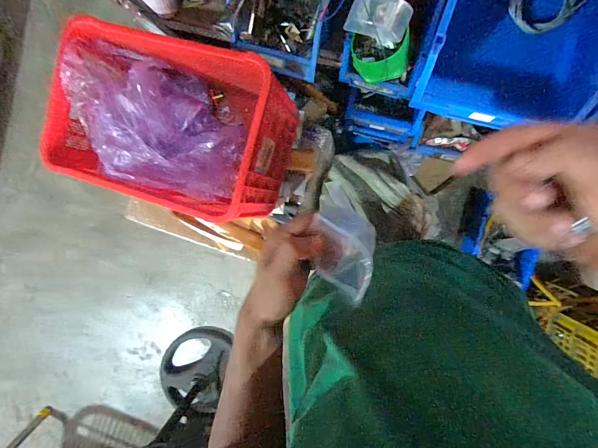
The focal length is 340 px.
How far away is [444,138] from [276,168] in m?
0.554

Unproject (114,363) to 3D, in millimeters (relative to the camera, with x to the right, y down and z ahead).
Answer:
(-845, 637, 1525)

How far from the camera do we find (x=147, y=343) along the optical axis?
1511 mm

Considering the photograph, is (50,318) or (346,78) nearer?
(346,78)

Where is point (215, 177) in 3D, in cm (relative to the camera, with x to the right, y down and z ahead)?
(-22.1, -12.3, 89.2)

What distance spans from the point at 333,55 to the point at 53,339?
176.6 centimetres

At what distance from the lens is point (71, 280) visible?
1588mm

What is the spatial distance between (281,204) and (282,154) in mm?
152

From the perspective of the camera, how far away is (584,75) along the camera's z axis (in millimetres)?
614

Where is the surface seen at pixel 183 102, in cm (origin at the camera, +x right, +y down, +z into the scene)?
(-29.7, -31.2, 86.4)

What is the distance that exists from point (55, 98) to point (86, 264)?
3.358 ft

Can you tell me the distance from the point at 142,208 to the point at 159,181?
38.2 centimetres

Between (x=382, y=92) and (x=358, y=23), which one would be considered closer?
(x=358, y=23)

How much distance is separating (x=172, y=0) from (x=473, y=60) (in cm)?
67.8

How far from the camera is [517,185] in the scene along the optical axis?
23.1 centimetres

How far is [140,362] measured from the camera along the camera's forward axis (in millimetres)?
1525

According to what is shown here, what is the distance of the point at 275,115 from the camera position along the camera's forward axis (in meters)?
0.803

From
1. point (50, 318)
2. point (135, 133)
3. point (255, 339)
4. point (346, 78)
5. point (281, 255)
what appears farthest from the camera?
point (50, 318)

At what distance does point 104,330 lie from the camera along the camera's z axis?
1.524 meters

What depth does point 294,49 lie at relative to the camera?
739mm

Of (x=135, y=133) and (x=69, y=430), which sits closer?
(x=135, y=133)

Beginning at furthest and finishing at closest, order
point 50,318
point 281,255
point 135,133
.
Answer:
point 50,318
point 135,133
point 281,255

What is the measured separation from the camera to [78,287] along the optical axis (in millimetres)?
1580
